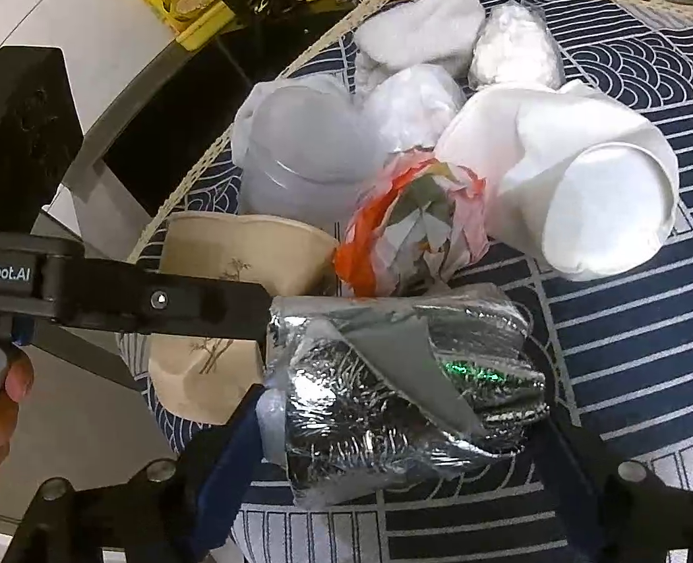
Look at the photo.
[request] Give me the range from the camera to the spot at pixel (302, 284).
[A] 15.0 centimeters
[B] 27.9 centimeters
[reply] A
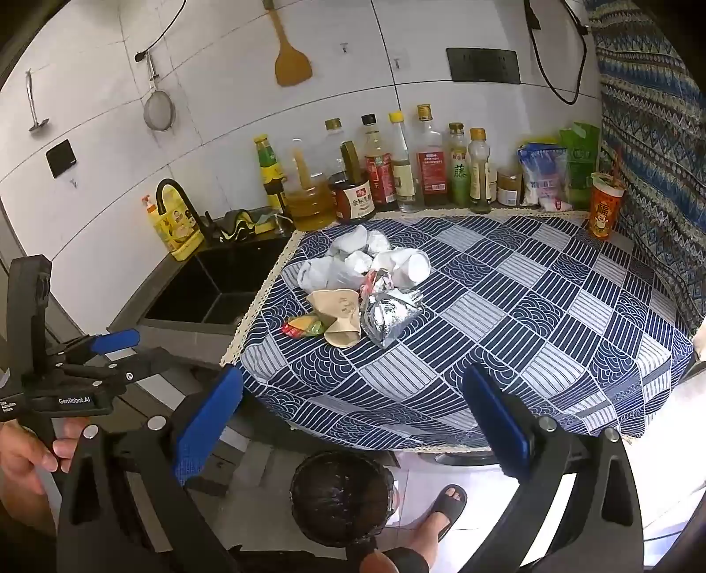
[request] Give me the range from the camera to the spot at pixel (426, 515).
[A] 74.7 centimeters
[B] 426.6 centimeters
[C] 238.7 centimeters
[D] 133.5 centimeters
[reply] A
